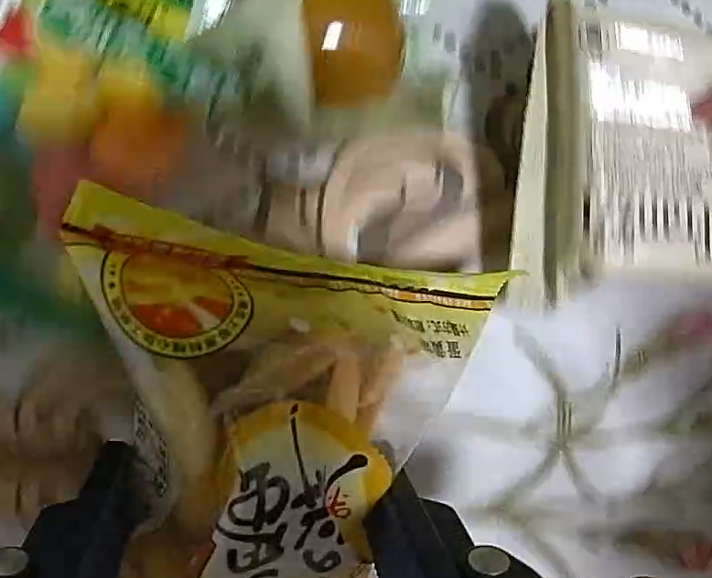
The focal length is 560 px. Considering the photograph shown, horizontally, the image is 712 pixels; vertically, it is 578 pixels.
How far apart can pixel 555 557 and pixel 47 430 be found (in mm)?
126

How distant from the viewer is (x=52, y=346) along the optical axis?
10.5 cm

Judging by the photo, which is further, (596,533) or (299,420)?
(596,533)

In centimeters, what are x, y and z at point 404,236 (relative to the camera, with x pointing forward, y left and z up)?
(11.1, -1.0, 1.0)

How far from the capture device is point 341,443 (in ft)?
0.31

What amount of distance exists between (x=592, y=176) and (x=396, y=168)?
47 mm

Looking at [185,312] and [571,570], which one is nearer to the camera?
[185,312]

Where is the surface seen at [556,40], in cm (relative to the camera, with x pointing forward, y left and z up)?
(11.6, -4.9, 5.7)

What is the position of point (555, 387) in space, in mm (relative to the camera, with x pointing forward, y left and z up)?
(125, -47, -22)

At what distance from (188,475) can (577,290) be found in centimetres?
9.3

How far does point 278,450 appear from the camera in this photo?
91 millimetres

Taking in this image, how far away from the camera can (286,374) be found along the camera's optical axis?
0.308 ft

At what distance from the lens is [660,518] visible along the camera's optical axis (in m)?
0.13

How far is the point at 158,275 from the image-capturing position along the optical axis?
88 mm

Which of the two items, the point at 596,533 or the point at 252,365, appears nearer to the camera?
the point at 252,365

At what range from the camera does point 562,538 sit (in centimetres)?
12.6

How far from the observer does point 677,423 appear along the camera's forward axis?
12.6 centimetres

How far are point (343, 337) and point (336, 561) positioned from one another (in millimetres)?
42

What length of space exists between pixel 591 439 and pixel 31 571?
0.12 meters

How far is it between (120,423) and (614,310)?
114mm

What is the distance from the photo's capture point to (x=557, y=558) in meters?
0.13
